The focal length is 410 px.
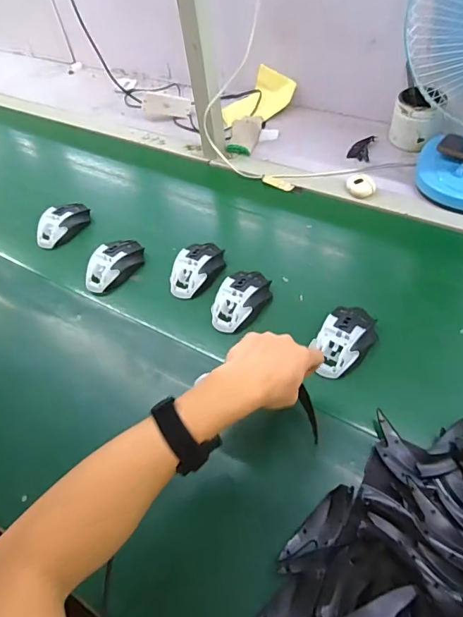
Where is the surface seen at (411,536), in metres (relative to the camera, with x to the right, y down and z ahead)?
(0.177, 0.223, 0.406)

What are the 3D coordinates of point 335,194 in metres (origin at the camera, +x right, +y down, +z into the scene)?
(0.197, -0.214, 0.771)

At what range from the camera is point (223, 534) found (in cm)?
45.7

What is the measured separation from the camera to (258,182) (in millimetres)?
814

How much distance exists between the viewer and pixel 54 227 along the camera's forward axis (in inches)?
30.32

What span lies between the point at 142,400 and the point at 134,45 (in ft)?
3.504

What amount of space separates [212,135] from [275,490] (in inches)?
26.61

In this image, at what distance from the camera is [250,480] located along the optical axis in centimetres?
48.1

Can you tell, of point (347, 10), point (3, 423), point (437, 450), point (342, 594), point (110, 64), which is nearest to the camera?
point (342, 594)

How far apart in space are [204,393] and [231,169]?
1.924 feet

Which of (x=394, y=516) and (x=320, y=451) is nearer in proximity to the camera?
(x=394, y=516)

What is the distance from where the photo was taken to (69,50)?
1.280m

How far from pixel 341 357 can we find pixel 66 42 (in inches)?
51.58

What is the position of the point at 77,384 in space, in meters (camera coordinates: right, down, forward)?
(-0.215, 0.106, 0.587)

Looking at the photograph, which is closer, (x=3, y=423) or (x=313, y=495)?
(x=313, y=495)

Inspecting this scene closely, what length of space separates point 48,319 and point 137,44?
0.917 m

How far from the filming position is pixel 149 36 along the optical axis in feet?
3.758

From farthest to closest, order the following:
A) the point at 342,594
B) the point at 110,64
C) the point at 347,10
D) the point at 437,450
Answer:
the point at 110,64
the point at 347,10
the point at 437,450
the point at 342,594

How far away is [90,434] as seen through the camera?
1.805 ft

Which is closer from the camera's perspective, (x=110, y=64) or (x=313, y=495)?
(x=313, y=495)

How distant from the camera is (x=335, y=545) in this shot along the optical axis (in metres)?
0.422

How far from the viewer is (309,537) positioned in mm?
435

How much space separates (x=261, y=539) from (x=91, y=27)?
130.5cm
